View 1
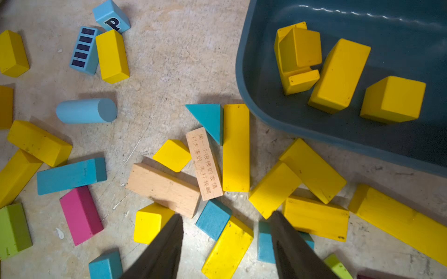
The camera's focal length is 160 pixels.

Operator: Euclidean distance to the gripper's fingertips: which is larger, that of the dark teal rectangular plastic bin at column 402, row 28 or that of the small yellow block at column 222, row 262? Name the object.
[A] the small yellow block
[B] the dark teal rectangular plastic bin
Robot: B
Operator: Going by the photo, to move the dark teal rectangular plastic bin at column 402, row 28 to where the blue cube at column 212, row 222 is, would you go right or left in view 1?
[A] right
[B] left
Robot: B
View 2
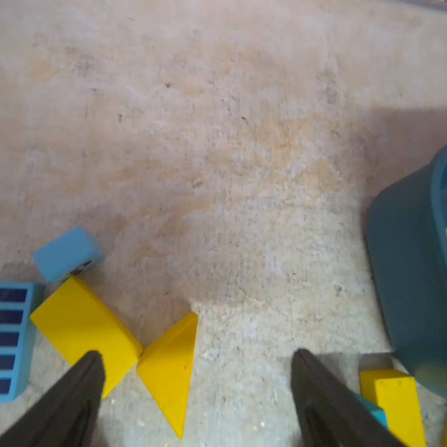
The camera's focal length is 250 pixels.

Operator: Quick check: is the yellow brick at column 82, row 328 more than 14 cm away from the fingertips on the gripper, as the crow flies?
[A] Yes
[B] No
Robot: B
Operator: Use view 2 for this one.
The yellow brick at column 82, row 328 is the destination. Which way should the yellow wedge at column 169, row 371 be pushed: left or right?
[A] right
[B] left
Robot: B
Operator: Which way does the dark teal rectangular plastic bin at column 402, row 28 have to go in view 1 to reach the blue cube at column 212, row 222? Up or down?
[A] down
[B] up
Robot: A
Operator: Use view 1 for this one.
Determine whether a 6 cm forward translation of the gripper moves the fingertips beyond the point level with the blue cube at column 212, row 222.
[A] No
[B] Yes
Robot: B
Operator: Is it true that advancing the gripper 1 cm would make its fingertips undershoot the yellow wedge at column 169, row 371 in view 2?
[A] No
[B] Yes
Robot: B
